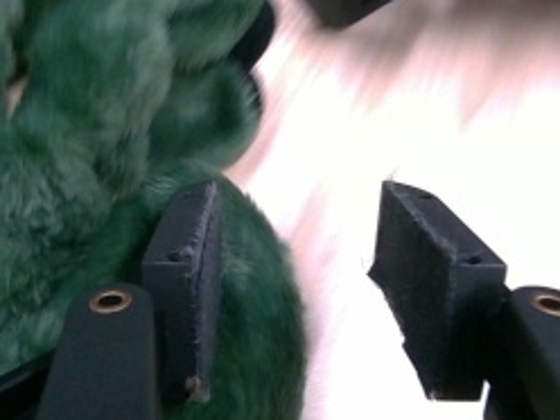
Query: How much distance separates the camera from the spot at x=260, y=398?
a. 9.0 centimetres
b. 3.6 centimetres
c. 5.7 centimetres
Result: a
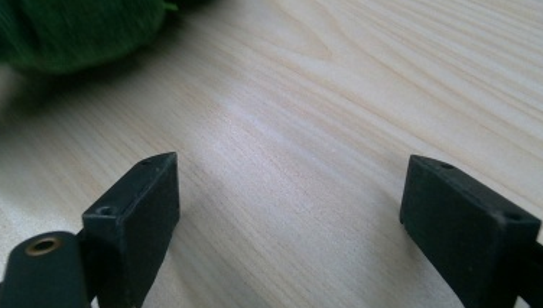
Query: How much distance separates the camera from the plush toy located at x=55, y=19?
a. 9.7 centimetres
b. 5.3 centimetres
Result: a
